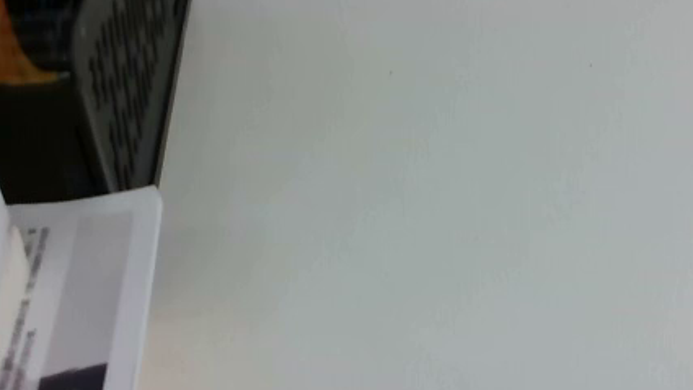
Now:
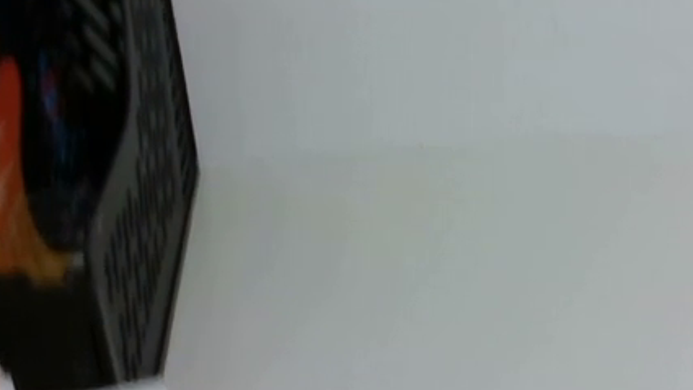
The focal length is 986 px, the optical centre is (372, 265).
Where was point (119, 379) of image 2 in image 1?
[111, 186]
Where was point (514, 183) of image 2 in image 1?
[521, 4]
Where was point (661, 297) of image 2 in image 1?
[671, 115]
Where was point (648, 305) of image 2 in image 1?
[657, 123]
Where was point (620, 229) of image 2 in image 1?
[631, 48]
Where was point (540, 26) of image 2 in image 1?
out of view
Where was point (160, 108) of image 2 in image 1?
out of view
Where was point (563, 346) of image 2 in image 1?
[568, 164]
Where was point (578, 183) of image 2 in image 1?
[588, 3]
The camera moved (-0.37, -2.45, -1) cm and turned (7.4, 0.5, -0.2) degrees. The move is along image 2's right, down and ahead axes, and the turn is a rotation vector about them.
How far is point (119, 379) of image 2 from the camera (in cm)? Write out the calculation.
Match in image 1: (111, 186)
Lens distortion: small
Corrected for the turn = (111, 186) rotated by (-7.4, -0.5, 0.2) degrees = (102, 313)
Parallax in y = 313 − 379 = -66 px
Pixels from centre = 313 − 265 = 48 px
Depth = (focal length × move down − pixels from centre × move ahead) ÷ parallax = (986 × (-2.45) − 48 × (-1)) ÷ (-66) = (-2415.7 − (-48)) ÷ (-66) = -2367.7 ÷ (-66) = 35.9 cm
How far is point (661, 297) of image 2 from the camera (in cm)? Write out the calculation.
Match in image 1: (671, 115)
Lens distortion: small
Corrected for the turn = (671, 115) rotated by (-7.4, -0.5, 0.2) degrees = (659, 245)
Parallax in y = 245 − 297 = -52 px
Pixels from centre = 245 − 265 = -20 px
Depth = (focal length × move down − pixels from centre × move ahead) ÷ parallax = (986 × (-2.45) − (-20) × (-1)) ÷ (-52) = (-2415.7 − 20) ÷ (-52) = -2435.7 ÷ (-52) = 46.8 cm
